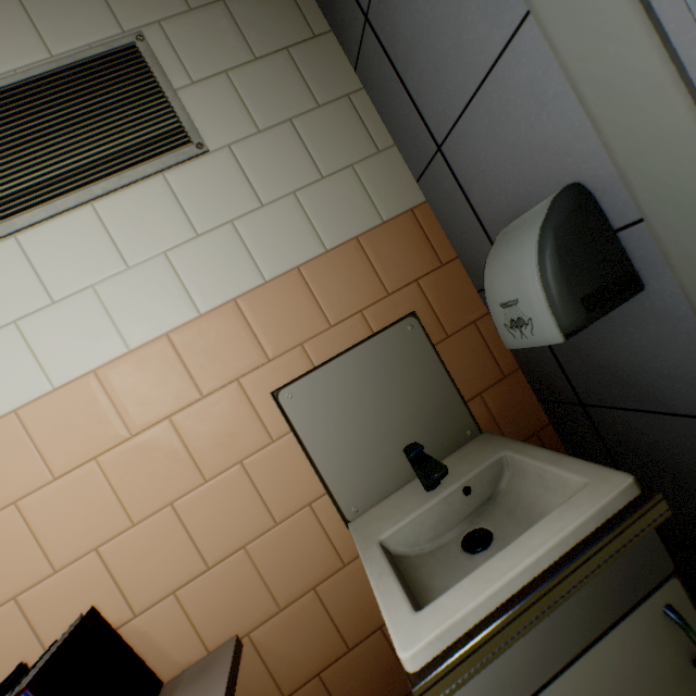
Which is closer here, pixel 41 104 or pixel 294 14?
pixel 41 104

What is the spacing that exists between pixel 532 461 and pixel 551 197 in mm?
682

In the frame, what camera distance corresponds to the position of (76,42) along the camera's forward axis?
1.19 meters

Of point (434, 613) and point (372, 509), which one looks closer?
point (434, 613)

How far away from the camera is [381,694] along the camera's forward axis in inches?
47.4

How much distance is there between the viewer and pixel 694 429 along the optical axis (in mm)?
856

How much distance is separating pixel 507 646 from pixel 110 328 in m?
1.33

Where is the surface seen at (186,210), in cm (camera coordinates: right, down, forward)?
(-56, -48, 121)

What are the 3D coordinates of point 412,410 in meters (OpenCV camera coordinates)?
(0.24, 0.23, 1.28)

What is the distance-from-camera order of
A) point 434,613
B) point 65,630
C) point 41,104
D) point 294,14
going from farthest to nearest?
point 294,14 → point 41,104 → point 65,630 → point 434,613

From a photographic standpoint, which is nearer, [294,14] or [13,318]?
[13,318]

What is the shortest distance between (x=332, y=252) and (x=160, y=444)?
882 millimetres

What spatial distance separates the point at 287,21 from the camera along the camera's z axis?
1.32 metres

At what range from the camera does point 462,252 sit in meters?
1.32

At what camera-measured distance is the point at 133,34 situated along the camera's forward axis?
3.98 feet

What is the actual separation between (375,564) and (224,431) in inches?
24.8

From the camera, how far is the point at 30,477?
1.08m

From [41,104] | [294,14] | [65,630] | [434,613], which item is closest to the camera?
[434,613]

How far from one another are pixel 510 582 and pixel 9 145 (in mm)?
1841

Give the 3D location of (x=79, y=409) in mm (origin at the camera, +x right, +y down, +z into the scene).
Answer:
(-858, 197, 1113)

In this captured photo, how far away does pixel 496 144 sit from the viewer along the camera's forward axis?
0.95m

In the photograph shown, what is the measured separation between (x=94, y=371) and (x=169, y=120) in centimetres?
90

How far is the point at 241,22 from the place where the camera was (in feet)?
4.24
